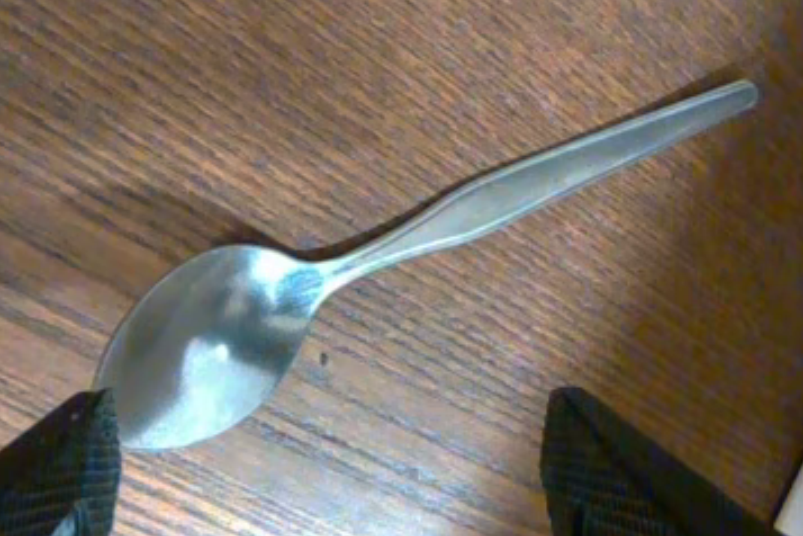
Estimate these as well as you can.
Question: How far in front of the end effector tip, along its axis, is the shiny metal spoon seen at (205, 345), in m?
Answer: roughly 0.026 m

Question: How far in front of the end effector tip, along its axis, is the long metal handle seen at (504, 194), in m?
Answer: roughly 0.052 m

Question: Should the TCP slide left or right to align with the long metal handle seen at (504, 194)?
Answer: right

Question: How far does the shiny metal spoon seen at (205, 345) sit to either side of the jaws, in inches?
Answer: left: 0.8 in

